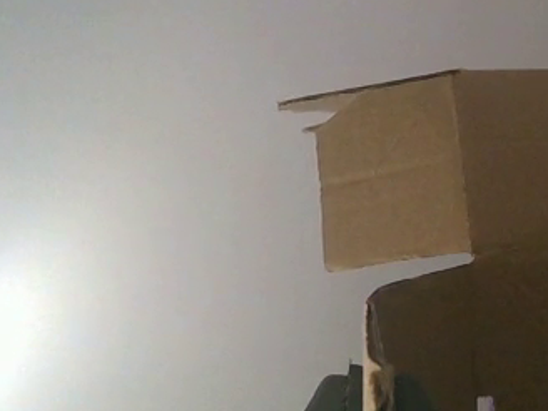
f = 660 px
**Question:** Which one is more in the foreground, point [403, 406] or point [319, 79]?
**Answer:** Point [403, 406].

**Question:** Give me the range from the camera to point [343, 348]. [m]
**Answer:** It's about 0.830 m away.

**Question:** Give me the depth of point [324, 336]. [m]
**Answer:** That's 0.833 m.

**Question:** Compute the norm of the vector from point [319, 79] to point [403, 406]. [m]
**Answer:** The distance is about 0.798 m.

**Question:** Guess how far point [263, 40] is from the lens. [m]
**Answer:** Somewhere near 0.857 m.

